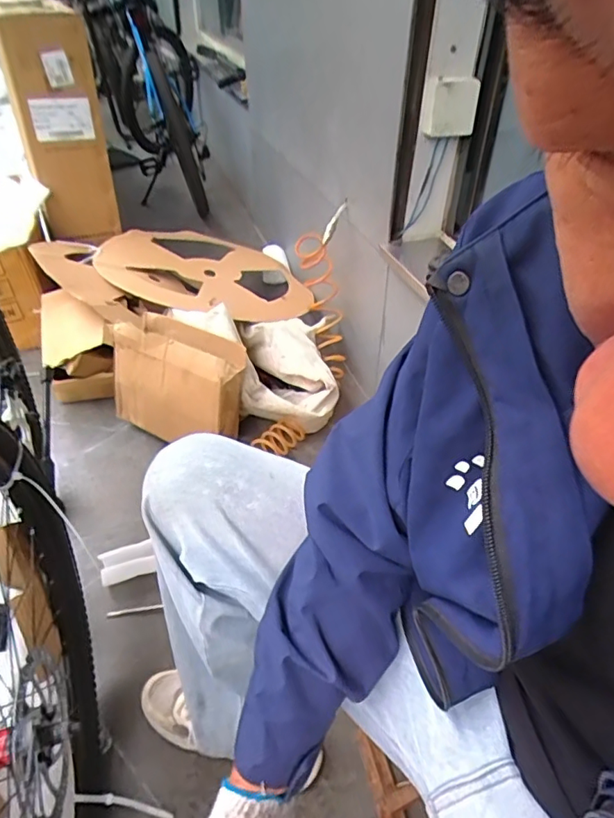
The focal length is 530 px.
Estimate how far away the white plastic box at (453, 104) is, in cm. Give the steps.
Edge pixels: (450, 76), (450, 138)
Physical size ≈ 10.6 cm
Size in pixels = 138 − 76 = 62 px
Depth = focal length × physical size / size in pixels = 530 × 10.6 / 62 = 90.6 cm
